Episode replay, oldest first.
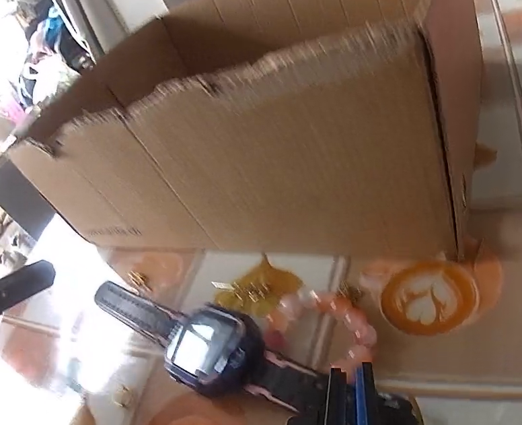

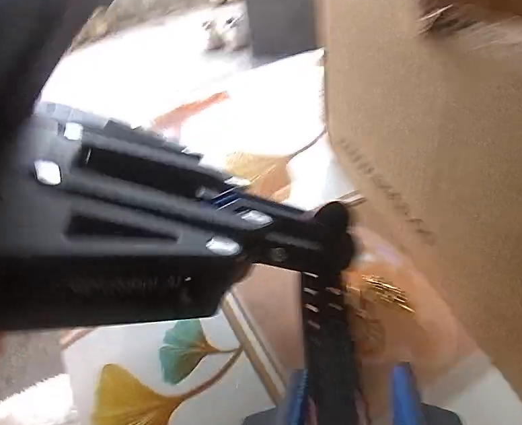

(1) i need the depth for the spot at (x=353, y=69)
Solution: Approx. 17.8 centimeters
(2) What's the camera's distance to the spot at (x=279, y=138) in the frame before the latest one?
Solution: Approx. 16.2 centimeters
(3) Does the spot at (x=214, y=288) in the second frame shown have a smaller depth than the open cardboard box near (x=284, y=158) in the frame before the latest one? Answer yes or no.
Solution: Yes
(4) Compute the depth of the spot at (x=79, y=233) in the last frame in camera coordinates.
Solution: Approx. 8.8 centimeters
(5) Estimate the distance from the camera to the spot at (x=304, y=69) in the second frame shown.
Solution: Approx. 31.8 centimeters
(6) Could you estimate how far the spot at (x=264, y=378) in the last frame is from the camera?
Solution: Approx. 14.6 centimeters
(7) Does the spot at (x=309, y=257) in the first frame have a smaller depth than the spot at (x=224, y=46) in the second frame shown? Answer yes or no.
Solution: Yes
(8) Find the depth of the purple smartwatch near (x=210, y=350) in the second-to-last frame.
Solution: Approx. 18.3 centimeters
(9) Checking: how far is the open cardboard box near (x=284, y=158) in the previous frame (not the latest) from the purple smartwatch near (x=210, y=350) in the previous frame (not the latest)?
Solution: Approx. 9.2 centimeters
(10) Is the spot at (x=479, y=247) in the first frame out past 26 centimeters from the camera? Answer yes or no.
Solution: No
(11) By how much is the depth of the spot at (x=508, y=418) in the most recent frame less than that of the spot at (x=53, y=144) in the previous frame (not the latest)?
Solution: 11.6 centimeters
